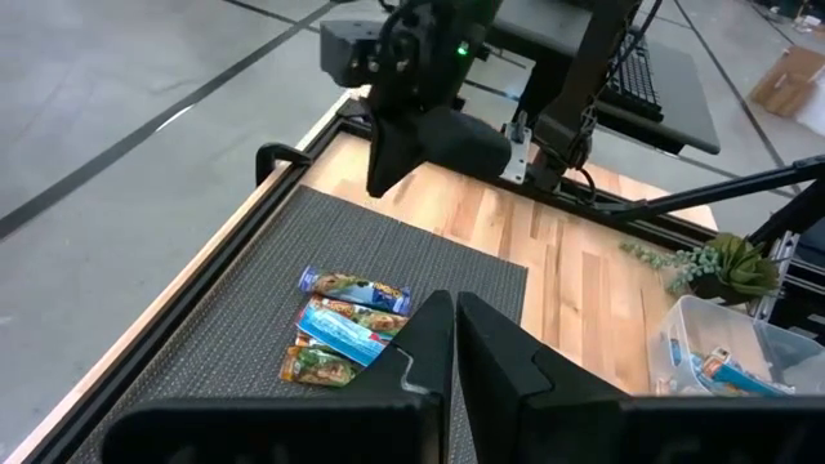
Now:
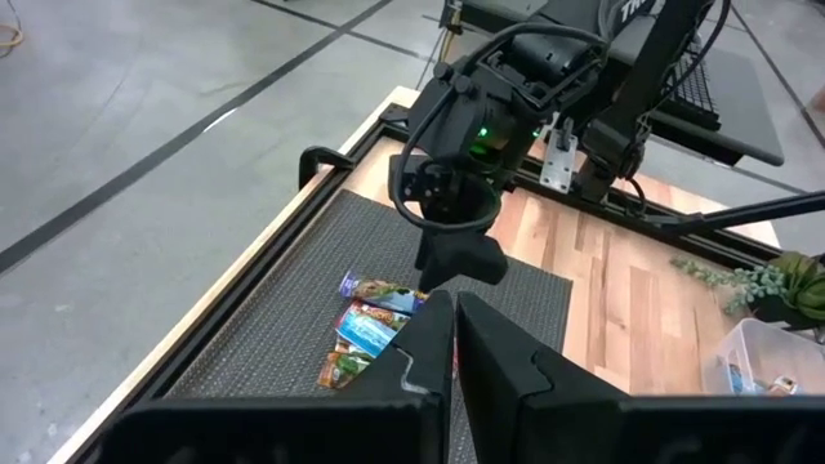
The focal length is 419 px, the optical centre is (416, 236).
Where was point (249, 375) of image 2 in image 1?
[208, 374]
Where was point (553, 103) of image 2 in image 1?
moved
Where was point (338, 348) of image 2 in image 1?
[298, 342]
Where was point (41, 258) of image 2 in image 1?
out of view
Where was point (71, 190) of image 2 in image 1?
[10, 194]
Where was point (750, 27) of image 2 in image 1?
[695, 24]
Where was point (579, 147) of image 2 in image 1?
[532, 139]
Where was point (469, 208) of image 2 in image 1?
moved
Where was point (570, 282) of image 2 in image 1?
[525, 269]
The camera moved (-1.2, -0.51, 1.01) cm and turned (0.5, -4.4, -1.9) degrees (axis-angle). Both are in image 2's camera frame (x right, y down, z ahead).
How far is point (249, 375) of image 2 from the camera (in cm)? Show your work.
Same point in image 1: (208, 374)
Lens distortion: small
With the camera's turn undone = (208, 374) rotated by (-0.5, 4.4, 1.9) degrees = (242, 367)
Disparity in y = 367 - 375 = -8 px, too small to triangulate
Estimated depth ≈ 41.4 cm
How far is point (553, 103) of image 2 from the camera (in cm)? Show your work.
Same point in image 1: it moved, so can't triangulate
Estimated depth ≈ 33.6 cm
